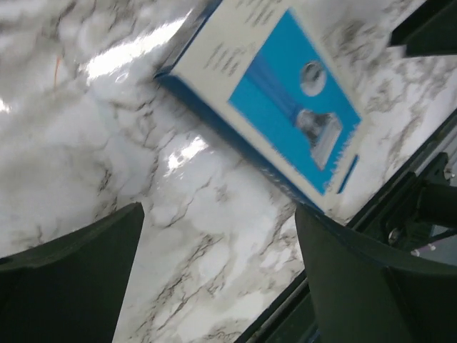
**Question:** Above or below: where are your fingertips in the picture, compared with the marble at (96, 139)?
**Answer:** In the picture, the fingertips are below the marble at (96, 139).

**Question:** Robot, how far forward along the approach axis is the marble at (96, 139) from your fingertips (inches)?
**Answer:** To be level with the marble at (96, 139), the gripper must still advance 2.1 in.

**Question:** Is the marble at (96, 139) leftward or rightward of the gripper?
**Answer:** In this image, the marble at (96, 139) sits on the gripper's left.

